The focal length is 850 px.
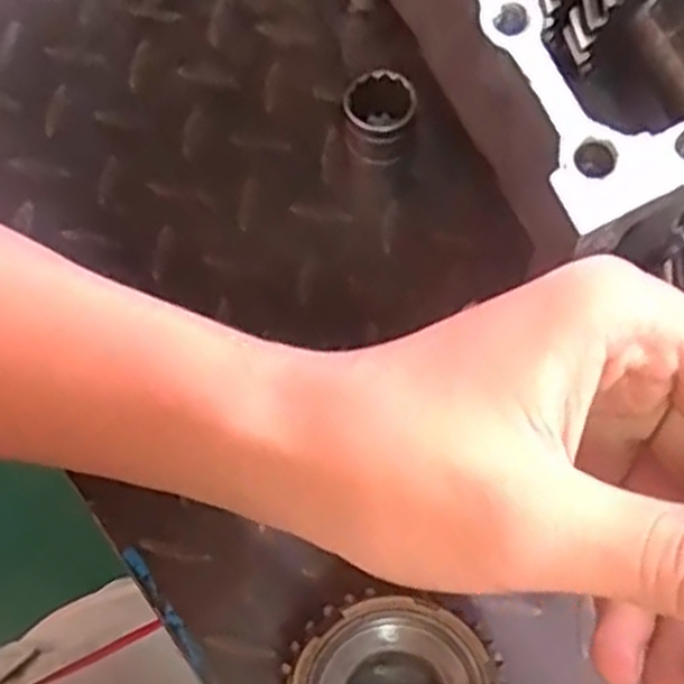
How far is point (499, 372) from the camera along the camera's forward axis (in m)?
0.190

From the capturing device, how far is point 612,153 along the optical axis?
0.736ft

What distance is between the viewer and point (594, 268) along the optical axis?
198 mm

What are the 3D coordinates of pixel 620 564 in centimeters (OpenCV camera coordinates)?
(5.5, 4.4, 16.0)

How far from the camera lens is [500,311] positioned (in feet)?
0.666

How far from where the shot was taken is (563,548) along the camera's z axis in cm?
16.3

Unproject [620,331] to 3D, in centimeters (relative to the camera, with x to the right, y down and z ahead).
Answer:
(6.1, -0.1, 18.7)

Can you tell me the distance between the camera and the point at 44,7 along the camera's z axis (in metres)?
0.394

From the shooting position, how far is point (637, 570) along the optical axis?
15.9cm

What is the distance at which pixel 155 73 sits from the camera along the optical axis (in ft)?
1.235

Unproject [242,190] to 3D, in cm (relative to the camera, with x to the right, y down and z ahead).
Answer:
(-3.8, -5.4, 35.0)

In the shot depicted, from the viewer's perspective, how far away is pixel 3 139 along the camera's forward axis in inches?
14.32
